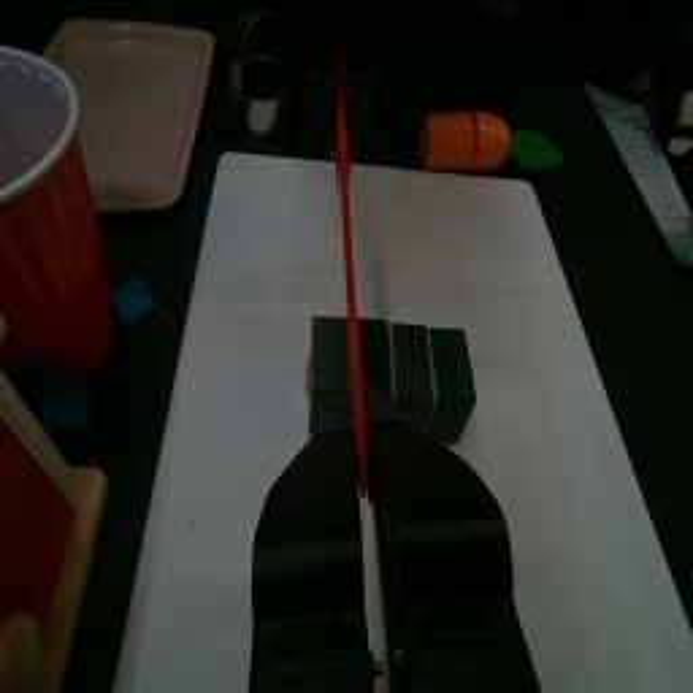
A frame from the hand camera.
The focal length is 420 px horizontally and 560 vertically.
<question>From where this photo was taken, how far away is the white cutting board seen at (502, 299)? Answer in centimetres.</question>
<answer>30</answer>
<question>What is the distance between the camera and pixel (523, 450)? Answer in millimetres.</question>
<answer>242</answer>
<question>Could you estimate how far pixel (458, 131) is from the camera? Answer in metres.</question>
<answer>0.36</answer>
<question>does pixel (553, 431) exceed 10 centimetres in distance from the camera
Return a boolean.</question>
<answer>True</answer>
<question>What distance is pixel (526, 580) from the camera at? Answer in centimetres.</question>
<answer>21</answer>
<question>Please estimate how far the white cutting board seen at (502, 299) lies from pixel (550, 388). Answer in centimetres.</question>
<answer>6</answer>
